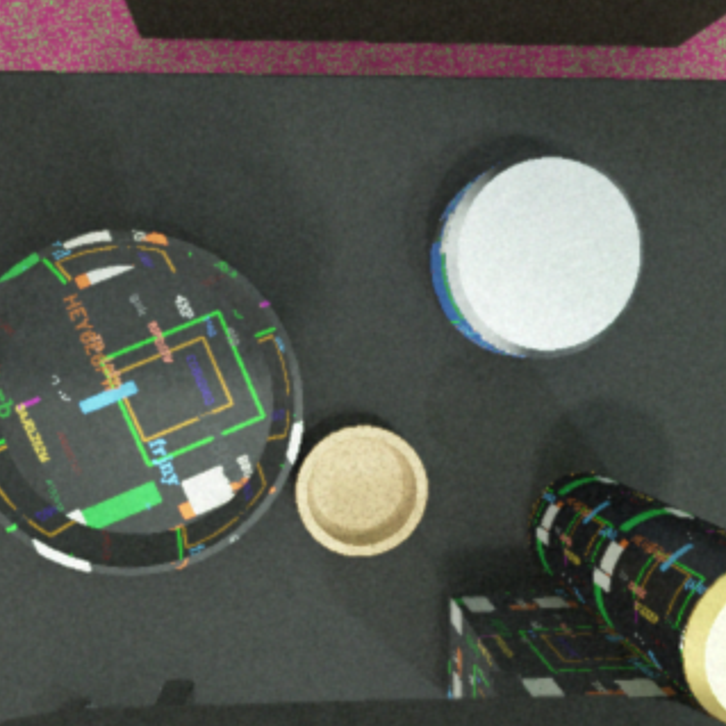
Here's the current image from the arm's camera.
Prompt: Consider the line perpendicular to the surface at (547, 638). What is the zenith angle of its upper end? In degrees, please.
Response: 90 degrees

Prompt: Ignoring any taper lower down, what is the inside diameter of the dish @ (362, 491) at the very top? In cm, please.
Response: 4.9cm

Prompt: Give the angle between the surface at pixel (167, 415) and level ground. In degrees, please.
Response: 0 degrees

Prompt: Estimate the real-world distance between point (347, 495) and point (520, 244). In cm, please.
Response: 13.2cm

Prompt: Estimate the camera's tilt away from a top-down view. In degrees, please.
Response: 8 degrees

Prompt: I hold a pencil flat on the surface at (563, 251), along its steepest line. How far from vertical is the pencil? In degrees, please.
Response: 90 degrees

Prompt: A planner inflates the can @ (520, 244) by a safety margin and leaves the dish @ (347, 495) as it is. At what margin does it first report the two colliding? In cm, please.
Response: 5.4cm

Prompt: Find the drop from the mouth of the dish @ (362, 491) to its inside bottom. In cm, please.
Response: 1.4cm

